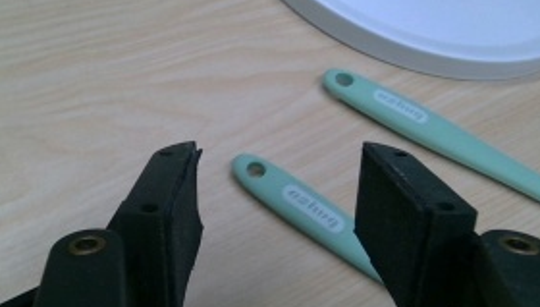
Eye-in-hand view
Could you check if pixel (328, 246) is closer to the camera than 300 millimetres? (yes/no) yes
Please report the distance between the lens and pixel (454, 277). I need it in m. Pixel (454, 277) sits about 0.078 metres away.
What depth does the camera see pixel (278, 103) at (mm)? The depth is 179 millimetres.
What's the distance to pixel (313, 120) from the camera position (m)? Its depth is about 0.177 metres.
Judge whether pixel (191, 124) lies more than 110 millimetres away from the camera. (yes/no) yes
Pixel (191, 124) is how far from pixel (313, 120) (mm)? Straight line: 50 millimetres.
